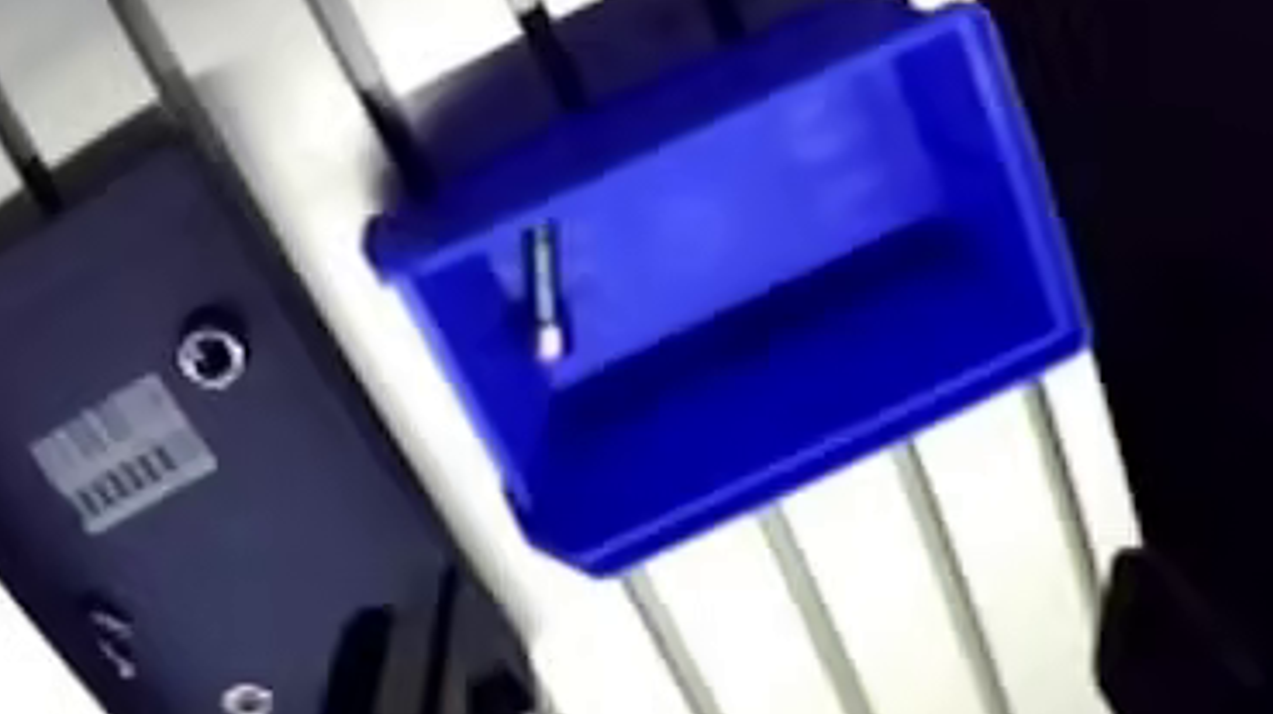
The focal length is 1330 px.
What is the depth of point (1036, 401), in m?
0.436
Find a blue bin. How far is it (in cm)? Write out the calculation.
Location: (815, 288)
Opposite edges: (466, 404), (1028, 140)
Apparent span = √((1028 − 466)² + (404 − 140)²) = 621 px
Actual span ≈ 17.0 cm
Distance from the camera = focal length × actual span / apparent span = 1330 × 17.0 / 621 = 36.4 cm
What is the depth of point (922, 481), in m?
0.441
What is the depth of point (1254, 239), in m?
1.454
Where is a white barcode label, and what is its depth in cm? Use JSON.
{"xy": [125, 457], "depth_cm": 39.8}
